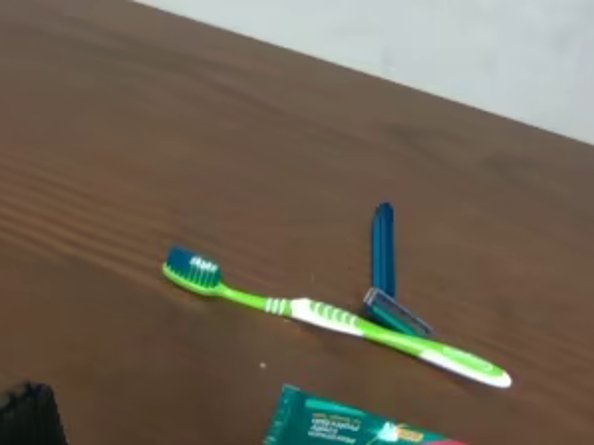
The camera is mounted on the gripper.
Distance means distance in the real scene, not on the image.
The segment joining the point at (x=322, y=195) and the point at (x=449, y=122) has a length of 7.5 in.
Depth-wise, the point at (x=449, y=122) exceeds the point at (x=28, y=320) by 10.1 in.
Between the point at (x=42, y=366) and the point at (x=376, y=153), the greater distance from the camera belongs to the point at (x=376, y=153).
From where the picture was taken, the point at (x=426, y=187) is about 18.3 in away.
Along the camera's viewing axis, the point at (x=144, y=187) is 15.7 in out.
